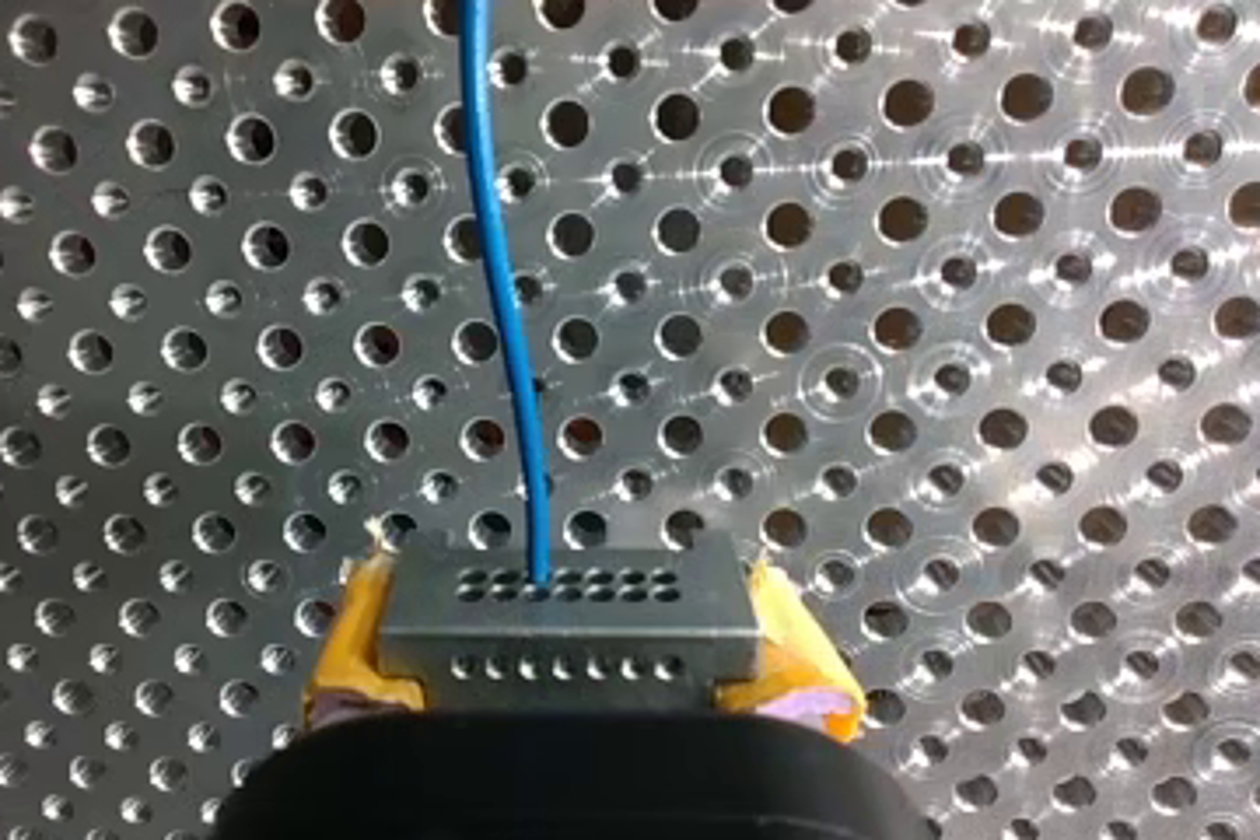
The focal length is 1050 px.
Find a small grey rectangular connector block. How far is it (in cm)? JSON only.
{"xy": [624, 638], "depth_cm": 11.4}
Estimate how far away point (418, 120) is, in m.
0.20
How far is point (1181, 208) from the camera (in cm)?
18.7
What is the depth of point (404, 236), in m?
0.20
